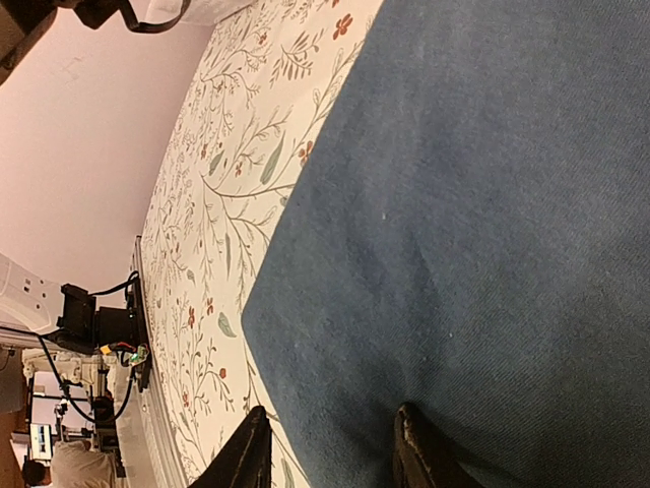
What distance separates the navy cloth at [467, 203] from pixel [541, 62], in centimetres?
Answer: 4.6 cm
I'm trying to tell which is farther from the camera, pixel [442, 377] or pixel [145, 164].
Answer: Pixel [145, 164]
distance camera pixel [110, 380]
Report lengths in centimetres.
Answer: 82.2 cm
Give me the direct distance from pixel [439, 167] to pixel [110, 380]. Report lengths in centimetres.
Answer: 107.3 cm
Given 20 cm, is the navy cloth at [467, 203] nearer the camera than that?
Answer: Yes
